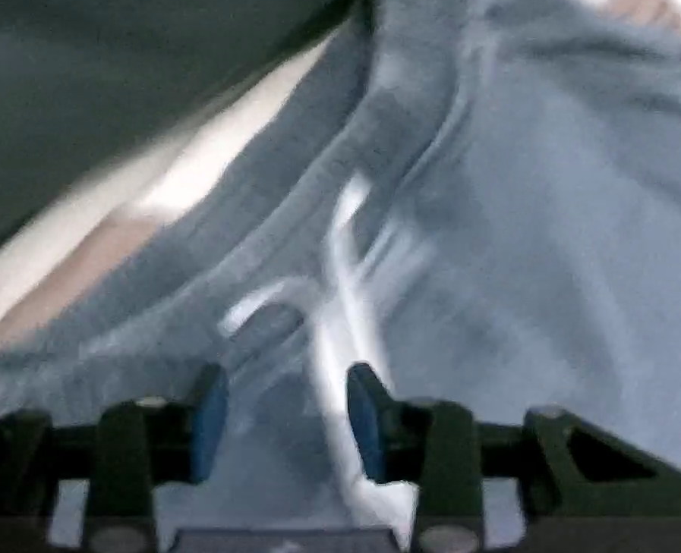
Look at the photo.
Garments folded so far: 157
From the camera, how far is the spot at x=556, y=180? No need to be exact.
26 centimetres
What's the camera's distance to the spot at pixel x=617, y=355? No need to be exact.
25 centimetres
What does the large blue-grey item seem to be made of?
Soft woven or knit fabric
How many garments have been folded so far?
So far, 157 garments have been folded.
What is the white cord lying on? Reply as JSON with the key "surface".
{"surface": "blue-grey fabric"}
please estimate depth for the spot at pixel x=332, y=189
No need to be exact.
24 centimetres
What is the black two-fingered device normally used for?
It is normally used for gripping and picking up objects.
